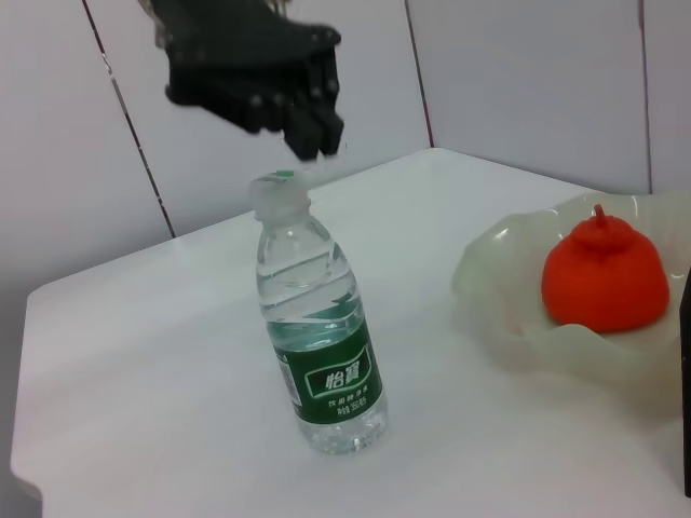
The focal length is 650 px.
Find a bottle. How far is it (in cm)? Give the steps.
Position in the image: (313, 312)
Edges: (266, 327), (360, 297)
Span in the image = √((360 - 266)² + (327 - 297)²) = 99 px
Real span ≈ 5.6 cm
Depth = focal length · real span / span in the image = 650 · 5.6 / 99 = 36.8 cm
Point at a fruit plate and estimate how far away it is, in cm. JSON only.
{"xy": [498, 277], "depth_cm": 51.4}
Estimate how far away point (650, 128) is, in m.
0.618
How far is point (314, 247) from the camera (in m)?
0.355
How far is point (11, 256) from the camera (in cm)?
85.9
